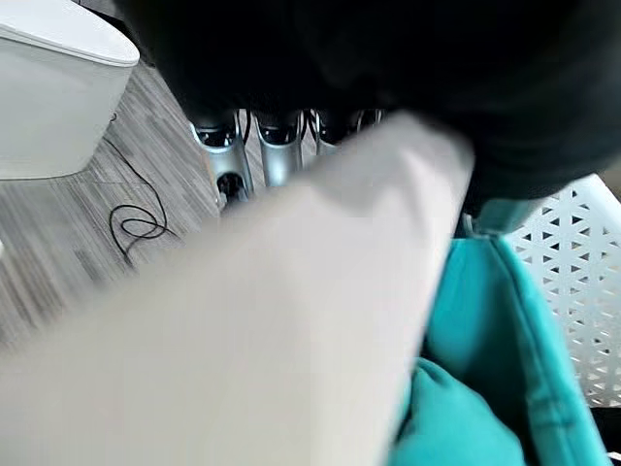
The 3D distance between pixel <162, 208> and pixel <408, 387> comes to 41 inches.
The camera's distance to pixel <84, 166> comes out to 35 inches.
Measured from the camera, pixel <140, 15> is 2 inches away.
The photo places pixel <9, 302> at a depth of 23 inches.
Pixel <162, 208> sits 38 inches from the camera.
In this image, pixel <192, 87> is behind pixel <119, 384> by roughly 1 inch.
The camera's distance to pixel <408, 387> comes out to 4 inches.
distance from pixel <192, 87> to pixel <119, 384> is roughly 2 inches
